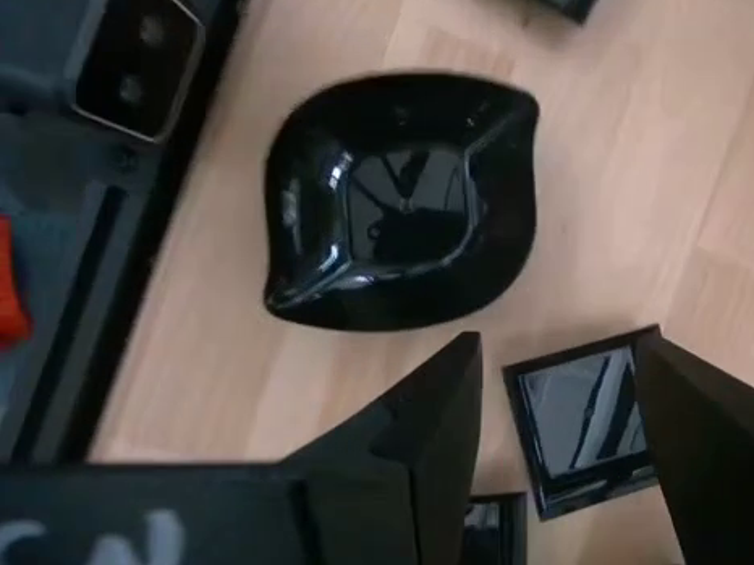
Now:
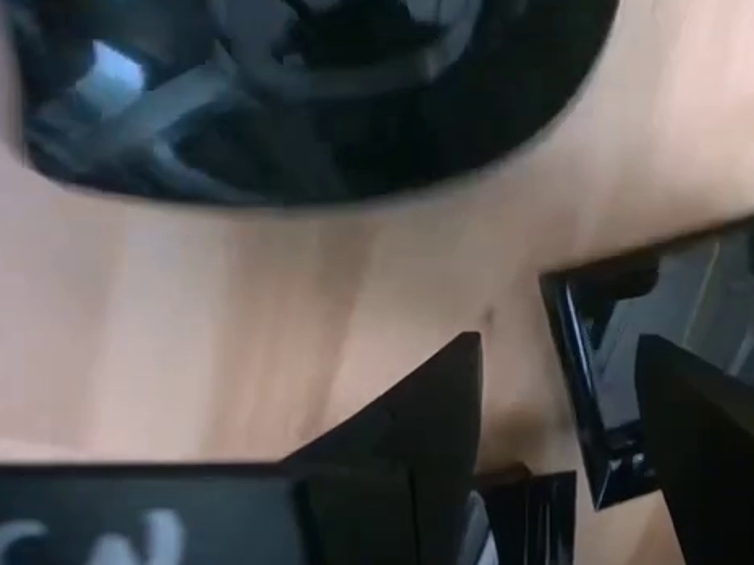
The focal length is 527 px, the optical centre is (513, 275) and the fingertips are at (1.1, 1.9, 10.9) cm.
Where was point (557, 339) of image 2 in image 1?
[514, 410]
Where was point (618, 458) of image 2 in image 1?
[555, 484]
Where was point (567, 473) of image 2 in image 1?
[521, 493]
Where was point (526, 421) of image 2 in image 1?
[499, 463]
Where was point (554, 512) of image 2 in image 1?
[516, 523]
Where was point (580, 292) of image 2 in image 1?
[528, 379]
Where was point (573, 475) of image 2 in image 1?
[525, 495]
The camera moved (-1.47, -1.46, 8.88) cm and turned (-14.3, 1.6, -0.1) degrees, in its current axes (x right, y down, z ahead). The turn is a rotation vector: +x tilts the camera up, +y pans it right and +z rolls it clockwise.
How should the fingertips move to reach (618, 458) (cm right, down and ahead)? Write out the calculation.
Match in image 1: (555, 484)
Lens distortion: small
With the camera's turn undone = (555, 484) rotated by (14.3, -1.6, 0.1) degrees = (538, 343)
Parallax in y = 343 - 458 = -115 px
Pixels from centre = 343 - 275 = 68 px
Depth = (focal length × move down - pixels from centre × move ahead) / parallax = (527 × (-1.46) - 68 × 8.88) / (-115) = (-769.42 - 603.84) / (-115) = -1373.26 / (-115) = 11.9 cm
Right of the camera = (x - centre x) × depth / focal length = (618 - 513) × 11.9 / 527 = 2.4 cm
Down from the camera = (y - centre y) × depth / focal length = (458 - 275) × 11.9 / 527 = 4.1 cm
From the fingertips = (right, down, depth) - fingertips = (2.4, 4.1, 11.9) - (1.1, 1.9, 10.9) = (1.3, 2.2, 1.0) cm
Is that point where the fingertips would close? no
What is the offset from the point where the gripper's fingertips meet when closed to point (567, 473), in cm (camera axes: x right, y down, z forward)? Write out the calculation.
Match in image 1: (521, 493)
Lens distortion: small
With the camera's turn undone = (521, 493) rotated by (14.3, -1.6, 0.1) degrees = (506, 351)
Parallax in y = 351 - 473 = -122 px
Pixels from centre = 351 - 275 = 76 px
Depth = (focal length × move down - pixels from centre × move ahead) / parallax = (527 × (-1.46) - 76 × 8.88) / (-122) = (-769.42 - 674.88) / (-122) = -1444.3 / (-122) = 11.8 cm
Right of the camera = (x - centre x) × depth / focal length = (567 - 513) × 11.8 / 527 = 1.2 cm
Down from the camera = (y - centre y) × depth / focal length = (473 - 275) × 11.8 / 527 = 4.4 cm
From the fingertips = (right, down, depth) - fingertips = (1.2, 4.4, 11.8) - (1.1, 1.9, 10.9) = (0.1, 2.5, 0.9) cm
Is that point where the fingertips would close? no
